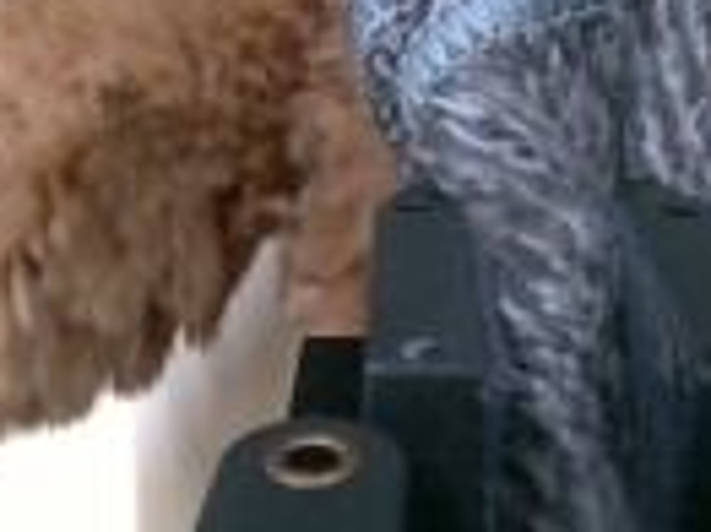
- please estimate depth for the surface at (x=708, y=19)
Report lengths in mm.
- roughly 111 mm
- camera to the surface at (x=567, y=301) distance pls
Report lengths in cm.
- roughly 9.2 cm
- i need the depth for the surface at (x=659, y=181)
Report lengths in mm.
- roughly 105 mm
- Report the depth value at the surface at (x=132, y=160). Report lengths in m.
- roughly 0.145 m
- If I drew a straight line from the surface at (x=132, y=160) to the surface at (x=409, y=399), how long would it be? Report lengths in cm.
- roughly 8.0 cm
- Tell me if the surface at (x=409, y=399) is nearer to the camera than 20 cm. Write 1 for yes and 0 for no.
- 1
